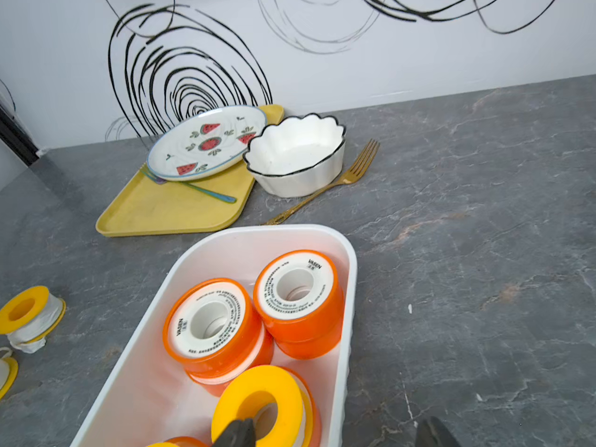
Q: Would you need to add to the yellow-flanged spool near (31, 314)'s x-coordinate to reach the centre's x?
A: yes
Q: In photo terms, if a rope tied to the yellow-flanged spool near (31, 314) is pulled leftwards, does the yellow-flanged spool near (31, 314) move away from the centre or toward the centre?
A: away from the centre
